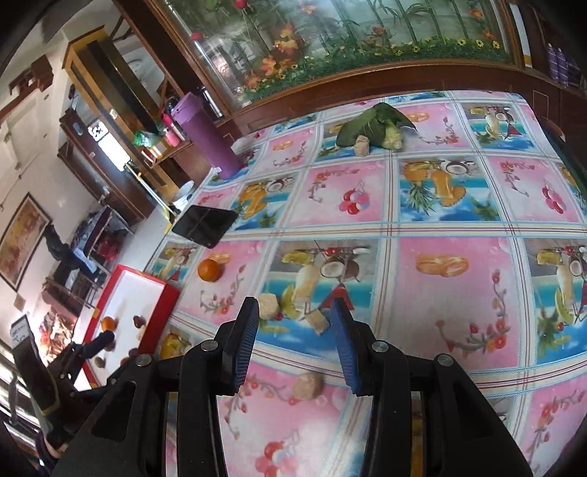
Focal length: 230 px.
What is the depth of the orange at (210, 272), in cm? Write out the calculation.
Real size ≈ 3.3 cm
Edges: (200, 262), (218, 279)
Size in the image = √((218 - 200)² + (279 - 262)²) = 25 px
Distance = focal length · real size / size in the image = 230 · 3.3 / 25 = 30.4 cm
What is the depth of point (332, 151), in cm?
37.6
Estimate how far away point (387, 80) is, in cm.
80.2
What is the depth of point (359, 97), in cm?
94.0
